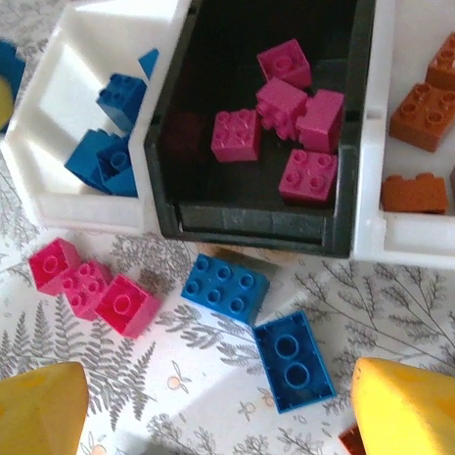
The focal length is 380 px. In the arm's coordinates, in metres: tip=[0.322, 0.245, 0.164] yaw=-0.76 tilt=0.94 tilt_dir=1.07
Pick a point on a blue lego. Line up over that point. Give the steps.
Blue lego: at (300, 382)
Going straight down, the gripper lands at: (299, 399)
Gap right in the picture ≈ 0.002 m
Gap up in the picture ≈ 0.008 m
Picture right, in the arm's axes = (cos(yaw), sin(yaw)) = (cos(-0.76), sin(-0.76)) = (0.725, -0.689)
Picture up, in the arm's axes = (-sin(yaw), cos(yaw)) = (0.689, 0.725)
Move = gap right × picture right + gap up × picture up = 0.002 × (0.725, -0.689) + 0.008 × (0.689, 0.725) = (0.007, 0.004) m
Target = tip + move = (0.322, 0.245) + (0.007, 0.004) = (0.329, 0.249) m
Distance to move = √(0.007² + 0.004²) = 0.008 m
Lined up already (within 0.02 m)? 0.008 < 0.02, so yes
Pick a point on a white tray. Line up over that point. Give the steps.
White tray: at (445, 242)
Going straight down, the gripper lands at: (299, 399)
Gap right in the picture ≈ 0.084 m
Gap up in the picture ≈ 0.068 m
Picture right, in the arm's axes = (cos(yaw), sin(yaw)) = (cos(-0.76), sin(-0.76)) = (0.725, -0.689)
Picture up, in the arm's axes = (-sin(yaw), cos(yaw)) = (0.689, 0.725)
Move = gap right × picture right + gap up × picture up = 0.084 × (0.725, -0.689) + 0.068 × (0.689, 0.725) = (0.108, -0.009) m
Target = tip + move = (0.322, 0.245) + (0.108, -0.009) = (0.430, 0.236) m
Distance to move = √(0.108² + (-0.009)²) = 0.108 m
Lined up already (within 0.02 m)? 0.108 ≥ 0.02, so no
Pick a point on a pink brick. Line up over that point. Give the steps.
Pink brick: at (237, 129)
Going straight down, the gripper lands at: (299, 399)
Gap right in the picture ≈ -0.022 m
Gap up in the picture ≈ 0.178 m
Picture right, in the arm's axes = (cos(yaw), sin(yaw)) = (cos(-0.76), sin(-0.76)) = (0.725, -0.689)
Picture up, in the arm's axes = (-sin(yaw), cos(yaw)) = (0.689, 0.725)
Move = gap right × picture right + gap up × picture up = -0.022 × (0.725, -0.689) + 0.178 × (0.689, 0.725) = (0.107, 0.144) m
Target = tip + move = (0.322, 0.245) + (0.107, 0.144) = (0.429, 0.389) m
Distance to move = √(0.107² + 0.144²) = 0.179 m
Lined up already (within 0.02 m)? 0.179 ≥ 0.02, so no
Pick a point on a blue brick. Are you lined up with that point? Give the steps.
Blue brick: at (219, 286)
Going straight down, the gripper lands at: (299, 399)
Gap right in the picture ≈ -0.042 m
Gap up in the picture ≈ 0.068 m
Picture right, in the arm's axes = (cos(yaw), sin(yaw)) = (cos(-0.76), sin(-0.76)) = (0.725, -0.689)
Picture up, in the arm's axes = (-sin(yaw), cos(yaw)) = (0.689, 0.725)
Move = gap right × picture right + gap up × picture up = -0.042 × (0.725, -0.689) + 0.068 × (0.689, 0.725) = (0.016, 0.078) m
Target = tip + move = (0.322, 0.245) + (0.016, 0.078) = (0.338, 0.323) m
Distance to move = √(0.016² + 0.078²) = 0.080 m
Lined up (within 0.02 m)? 0.080 ≥ 0.02, so no
